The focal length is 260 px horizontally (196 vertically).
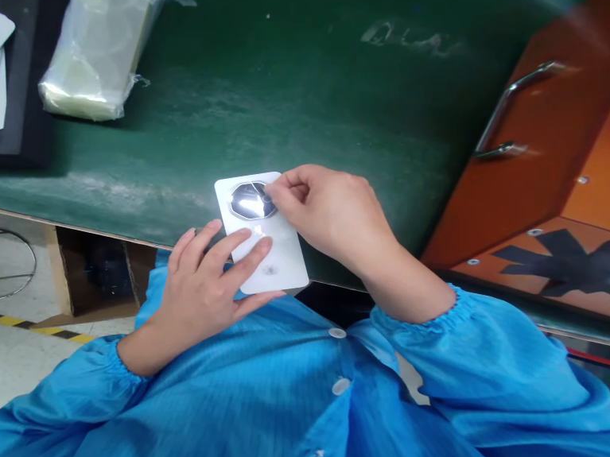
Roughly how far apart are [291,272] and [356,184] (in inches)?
5.21

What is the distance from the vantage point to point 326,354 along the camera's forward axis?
11.38 inches

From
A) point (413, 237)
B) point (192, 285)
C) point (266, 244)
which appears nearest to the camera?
point (192, 285)

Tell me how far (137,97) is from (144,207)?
16.2 cm

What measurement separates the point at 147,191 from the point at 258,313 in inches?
9.85

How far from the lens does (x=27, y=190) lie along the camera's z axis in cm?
20.0

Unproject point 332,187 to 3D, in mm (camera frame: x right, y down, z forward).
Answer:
(19, -42, 225)

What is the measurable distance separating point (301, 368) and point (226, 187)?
0.840 ft

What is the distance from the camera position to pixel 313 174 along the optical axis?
24.4cm

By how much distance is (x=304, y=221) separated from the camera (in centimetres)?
22.7

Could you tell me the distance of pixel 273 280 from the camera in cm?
27.7

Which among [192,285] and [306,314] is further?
[306,314]

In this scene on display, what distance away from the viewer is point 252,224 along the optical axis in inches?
10.84

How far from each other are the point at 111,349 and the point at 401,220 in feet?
1.191

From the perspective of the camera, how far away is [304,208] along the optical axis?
23.2cm

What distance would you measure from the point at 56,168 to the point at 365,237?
32.0 cm

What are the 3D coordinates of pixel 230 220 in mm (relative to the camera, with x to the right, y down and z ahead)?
(-77, -12, 267)

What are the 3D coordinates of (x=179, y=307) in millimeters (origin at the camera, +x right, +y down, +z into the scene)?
(-117, 103, 221)

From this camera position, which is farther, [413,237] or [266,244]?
[413,237]

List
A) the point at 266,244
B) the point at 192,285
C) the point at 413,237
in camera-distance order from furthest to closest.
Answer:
the point at 413,237 → the point at 266,244 → the point at 192,285

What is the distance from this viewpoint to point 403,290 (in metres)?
0.229

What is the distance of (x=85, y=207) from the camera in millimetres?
216

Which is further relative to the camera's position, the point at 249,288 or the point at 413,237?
the point at 413,237
